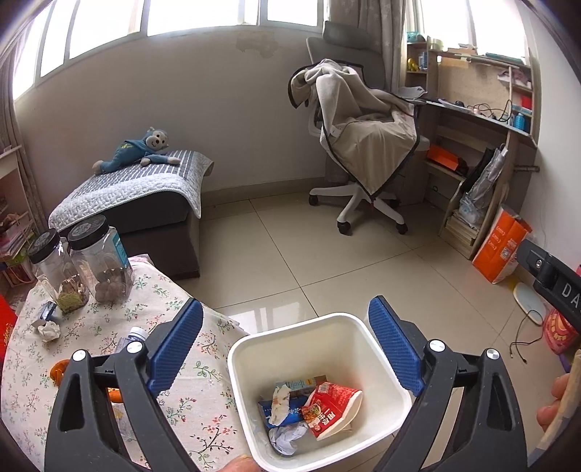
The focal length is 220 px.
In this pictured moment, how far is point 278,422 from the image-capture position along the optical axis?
338 millimetres

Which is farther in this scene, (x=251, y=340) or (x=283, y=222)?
(x=283, y=222)

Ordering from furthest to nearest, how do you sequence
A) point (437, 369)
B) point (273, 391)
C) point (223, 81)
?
point (223, 81) > point (273, 391) > point (437, 369)

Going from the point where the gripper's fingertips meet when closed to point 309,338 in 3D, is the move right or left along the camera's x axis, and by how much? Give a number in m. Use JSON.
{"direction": "right", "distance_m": 0.040}

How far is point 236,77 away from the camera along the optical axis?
0.92 meters

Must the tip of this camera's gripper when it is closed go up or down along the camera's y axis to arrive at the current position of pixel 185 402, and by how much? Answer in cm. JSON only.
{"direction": "down", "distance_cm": 18.2}

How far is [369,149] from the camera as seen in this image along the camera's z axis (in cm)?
73.3

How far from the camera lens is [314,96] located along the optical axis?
0.90m

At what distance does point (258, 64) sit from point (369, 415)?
1425 mm

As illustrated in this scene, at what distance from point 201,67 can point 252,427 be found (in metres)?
1.32

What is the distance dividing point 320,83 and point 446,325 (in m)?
1.00

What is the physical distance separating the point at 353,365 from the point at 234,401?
226mm

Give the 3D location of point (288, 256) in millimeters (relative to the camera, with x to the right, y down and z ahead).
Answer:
(7, 64, 895)

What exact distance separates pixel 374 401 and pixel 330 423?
0.10 metres

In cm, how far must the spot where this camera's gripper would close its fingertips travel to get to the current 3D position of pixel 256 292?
62.7

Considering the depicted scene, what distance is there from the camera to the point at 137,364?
58mm

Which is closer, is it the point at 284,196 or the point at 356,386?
the point at 356,386

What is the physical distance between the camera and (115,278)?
0.33 metres

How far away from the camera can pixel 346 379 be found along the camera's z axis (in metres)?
0.38

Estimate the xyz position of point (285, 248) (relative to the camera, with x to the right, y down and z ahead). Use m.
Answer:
(-0.003, 0.033, 0.935)

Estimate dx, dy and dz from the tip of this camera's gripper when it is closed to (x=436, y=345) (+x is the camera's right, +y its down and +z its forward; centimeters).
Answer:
(5.8, 0.6, -6.5)

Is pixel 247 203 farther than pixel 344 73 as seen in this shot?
Yes

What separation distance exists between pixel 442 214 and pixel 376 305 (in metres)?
1.56

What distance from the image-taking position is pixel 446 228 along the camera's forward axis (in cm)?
98.2

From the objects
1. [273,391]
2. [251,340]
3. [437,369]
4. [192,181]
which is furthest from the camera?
[192,181]

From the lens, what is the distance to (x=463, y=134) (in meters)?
0.92

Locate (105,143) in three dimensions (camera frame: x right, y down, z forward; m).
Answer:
(-0.954, -0.513, 0.811)
